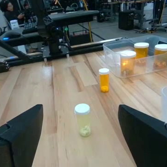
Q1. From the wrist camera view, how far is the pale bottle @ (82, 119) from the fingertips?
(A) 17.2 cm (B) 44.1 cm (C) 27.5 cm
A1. A

